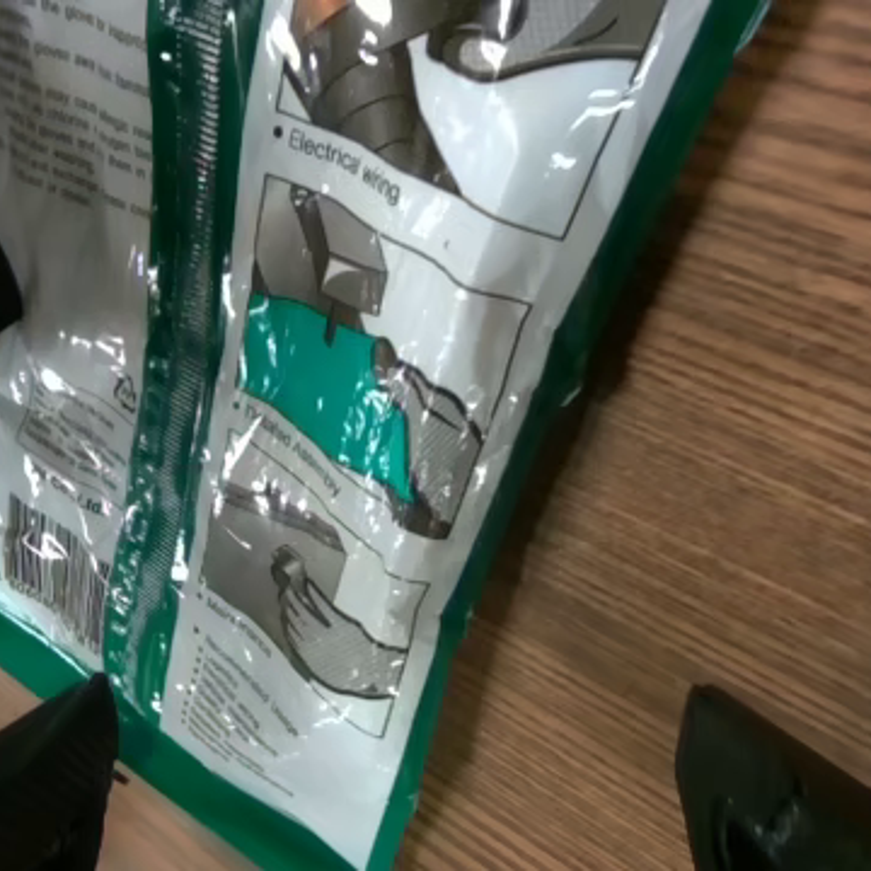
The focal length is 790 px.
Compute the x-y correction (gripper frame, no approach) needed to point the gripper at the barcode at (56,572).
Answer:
8.4 centimetres left and 3.9 centimetres down
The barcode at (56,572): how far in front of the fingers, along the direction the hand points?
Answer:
8.8 centimetres
